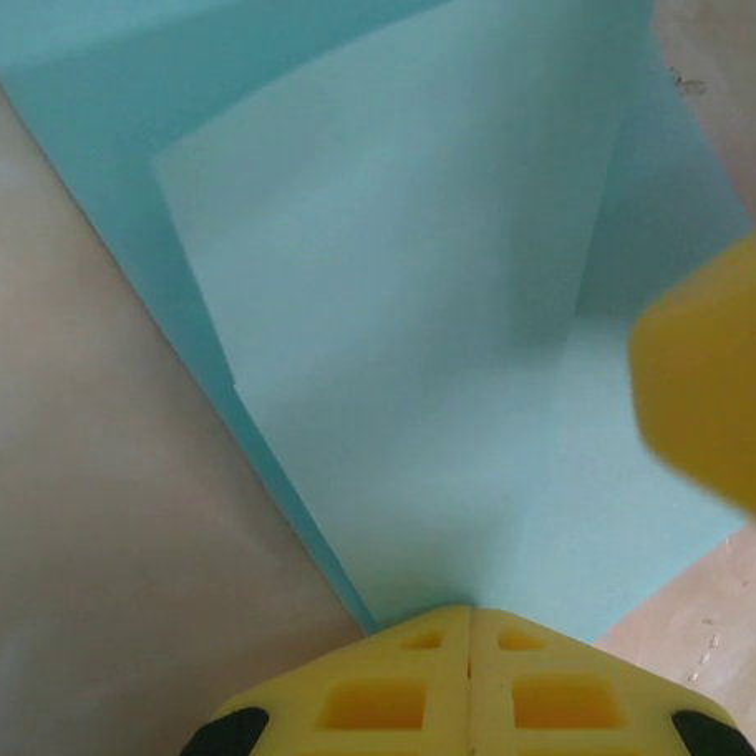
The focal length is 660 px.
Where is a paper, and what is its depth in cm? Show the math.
Location: (431, 227)
Edges: (366, 35), (629, 606)
Apparent size = √((629 - 366)² + (606 - 35)²) = 629 px
True size ≈ 9.7 cm
Distance = focal length · true size / apparent size = 660 · 9.7 / 629 = 10.2 cm
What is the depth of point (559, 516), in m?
0.104
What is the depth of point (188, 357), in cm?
7.8
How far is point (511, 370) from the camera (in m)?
0.101
